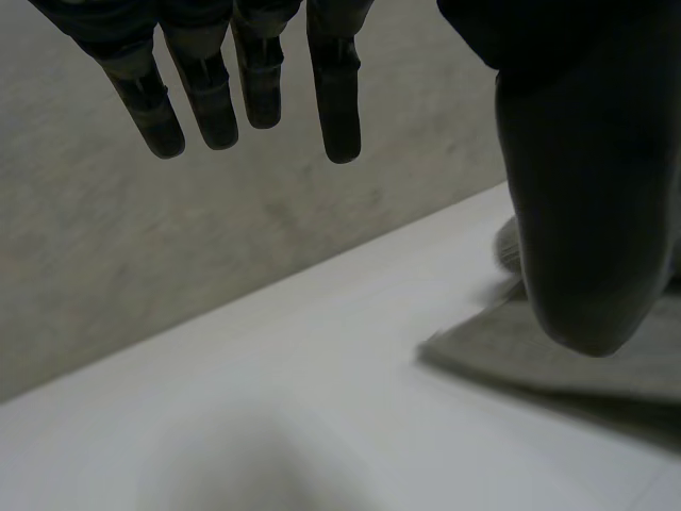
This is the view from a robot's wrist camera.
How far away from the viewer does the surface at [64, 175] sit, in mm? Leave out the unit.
511

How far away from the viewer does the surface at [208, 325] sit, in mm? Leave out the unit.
566

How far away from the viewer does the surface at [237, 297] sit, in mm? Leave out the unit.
633

